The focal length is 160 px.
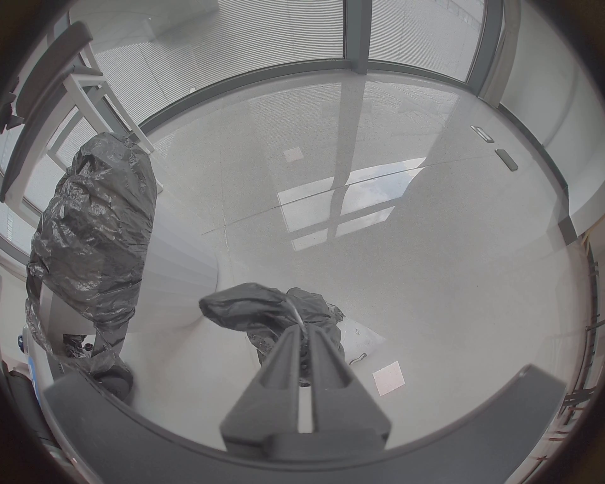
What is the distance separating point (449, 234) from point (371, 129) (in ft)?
1.17

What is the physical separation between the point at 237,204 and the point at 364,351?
35.2 centimetres

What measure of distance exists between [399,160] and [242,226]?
398mm

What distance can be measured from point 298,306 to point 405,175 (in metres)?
0.38

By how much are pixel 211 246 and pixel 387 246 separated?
324mm

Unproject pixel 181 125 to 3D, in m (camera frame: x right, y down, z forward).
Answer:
(-0.575, -0.554, 0.559)

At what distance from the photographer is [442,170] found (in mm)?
322

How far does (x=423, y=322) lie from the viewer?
0.21 meters

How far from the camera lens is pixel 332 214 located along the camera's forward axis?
295 millimetres

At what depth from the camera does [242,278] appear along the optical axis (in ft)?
0.87

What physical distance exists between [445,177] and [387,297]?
349 mm

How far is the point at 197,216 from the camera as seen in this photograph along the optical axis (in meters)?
0.33

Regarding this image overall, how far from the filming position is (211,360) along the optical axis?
21.2 cm

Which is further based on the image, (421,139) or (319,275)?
(421,139)

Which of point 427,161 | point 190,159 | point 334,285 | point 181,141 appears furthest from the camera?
point 181,141

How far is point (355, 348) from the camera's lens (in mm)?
207

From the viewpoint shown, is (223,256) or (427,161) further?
(427,161)

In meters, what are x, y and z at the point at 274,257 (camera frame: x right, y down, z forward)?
(-0.047, 0.025, 0.273)

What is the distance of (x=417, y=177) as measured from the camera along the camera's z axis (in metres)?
0.32

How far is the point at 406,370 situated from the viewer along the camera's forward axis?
182mm

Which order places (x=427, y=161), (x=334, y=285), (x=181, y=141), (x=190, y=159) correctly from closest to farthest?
(x=334, y=285), (x=427, y=161), (x=190, y=159), (x=181, y=141)

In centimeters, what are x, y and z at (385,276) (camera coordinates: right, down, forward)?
(13.4, 5.5, 24.3)

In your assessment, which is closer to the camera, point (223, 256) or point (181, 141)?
point (223, 256)
